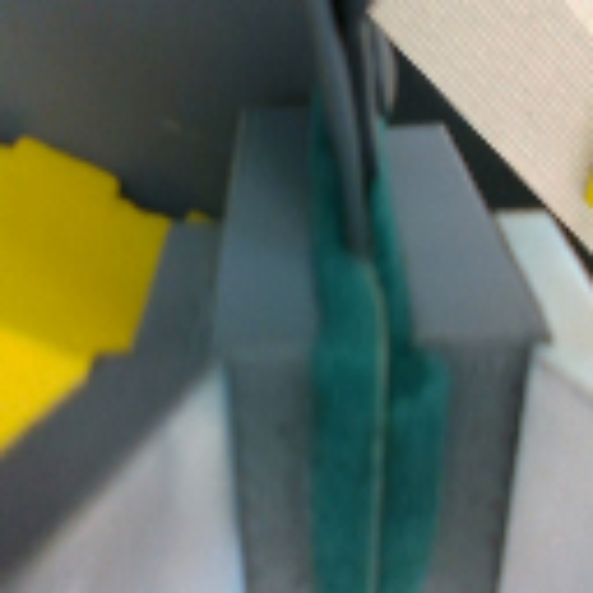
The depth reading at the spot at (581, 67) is eighteen centimetres.
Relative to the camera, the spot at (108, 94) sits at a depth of eighteen centimetres.
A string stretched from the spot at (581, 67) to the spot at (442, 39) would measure four centimetres.
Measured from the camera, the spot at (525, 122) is nineteen centimetres away.
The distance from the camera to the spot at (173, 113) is eighteen centimetres.
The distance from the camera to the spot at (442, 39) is eighteen centimetres.
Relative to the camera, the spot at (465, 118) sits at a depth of nineteen centimetres.
